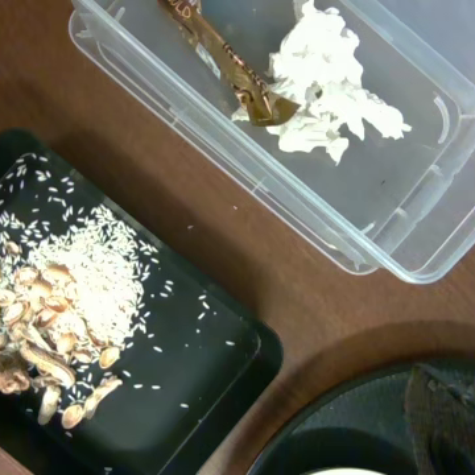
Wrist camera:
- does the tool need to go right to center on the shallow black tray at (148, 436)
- nope
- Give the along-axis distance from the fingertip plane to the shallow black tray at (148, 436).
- Around 16.8 centimetres forward.
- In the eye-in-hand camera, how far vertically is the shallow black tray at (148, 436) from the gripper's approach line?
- A correction of 22.1 centimetres down.
